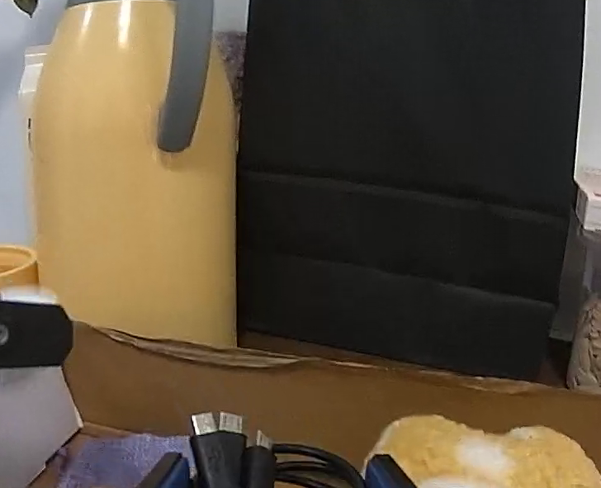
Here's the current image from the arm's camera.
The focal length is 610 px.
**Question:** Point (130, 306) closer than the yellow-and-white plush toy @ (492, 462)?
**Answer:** no

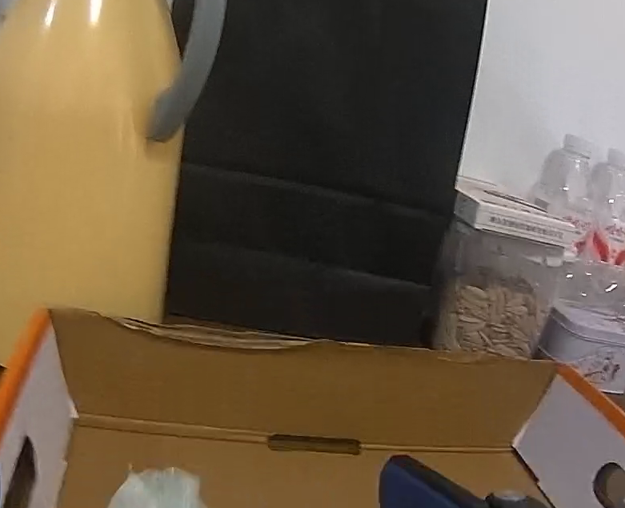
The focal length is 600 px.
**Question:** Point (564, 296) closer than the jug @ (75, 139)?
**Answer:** no

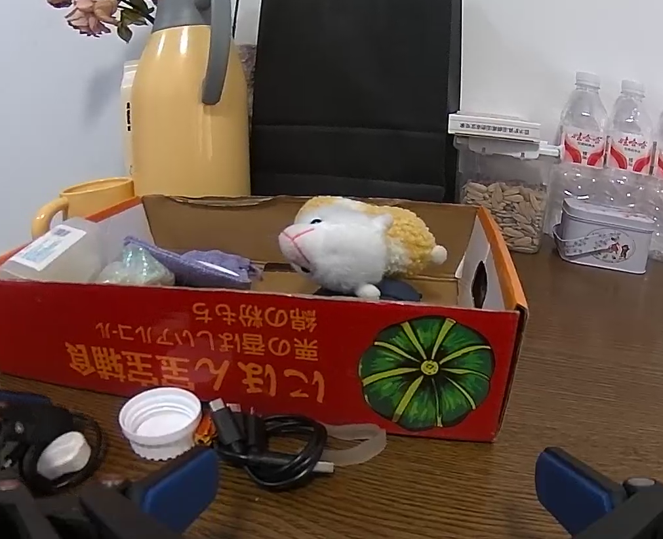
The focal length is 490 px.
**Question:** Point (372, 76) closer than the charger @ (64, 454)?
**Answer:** no

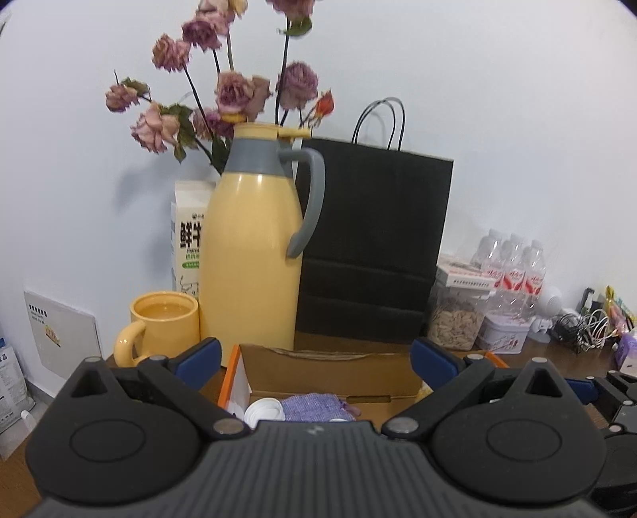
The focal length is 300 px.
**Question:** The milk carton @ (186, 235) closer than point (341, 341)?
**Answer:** yes

